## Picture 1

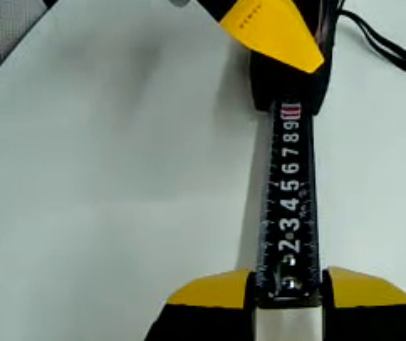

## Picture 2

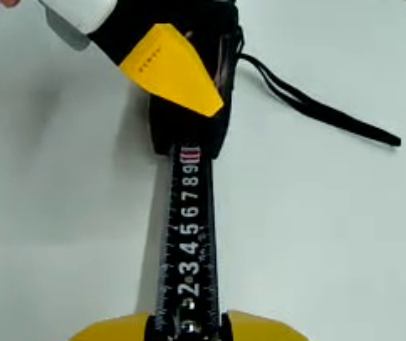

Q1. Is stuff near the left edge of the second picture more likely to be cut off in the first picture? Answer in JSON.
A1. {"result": "no"}

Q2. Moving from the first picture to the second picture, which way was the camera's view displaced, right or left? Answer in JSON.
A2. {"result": "right"}

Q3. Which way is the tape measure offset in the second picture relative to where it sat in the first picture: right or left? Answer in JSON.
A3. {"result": "left"}

